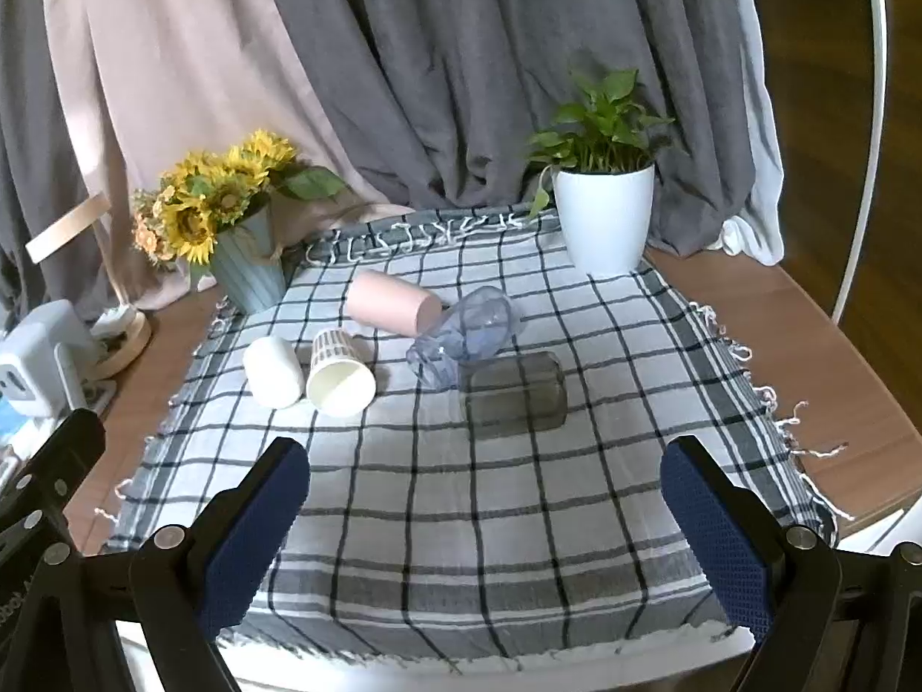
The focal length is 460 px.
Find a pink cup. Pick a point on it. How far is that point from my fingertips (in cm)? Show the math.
Where the fingertips would meet: pixel (487, 438), depth ≈ 12.9 cm
Pink cup: pixel (392, 302), depth ≈ 54.1 cm
Forward = object depth - fingertip depth = 54.1 - 12.9 = 41.2 cm
Right of the fingertips ≈ -11.0 cm
Down from the fingertips ≈ -4.8 cm
Total distance = √(forward² + right² + down²) = √(41.2² + (-11.0)² + (-4.8)²) = 42.9 cm
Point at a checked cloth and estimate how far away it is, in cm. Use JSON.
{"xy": [478, 516], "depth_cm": 35.1}
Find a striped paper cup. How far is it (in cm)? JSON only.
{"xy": [340, 373], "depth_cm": 45.6}
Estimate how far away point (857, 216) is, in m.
0.388
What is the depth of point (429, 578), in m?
0.309
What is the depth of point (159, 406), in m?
0.524
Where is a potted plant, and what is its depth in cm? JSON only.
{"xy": [604, 219], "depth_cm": 55.4}
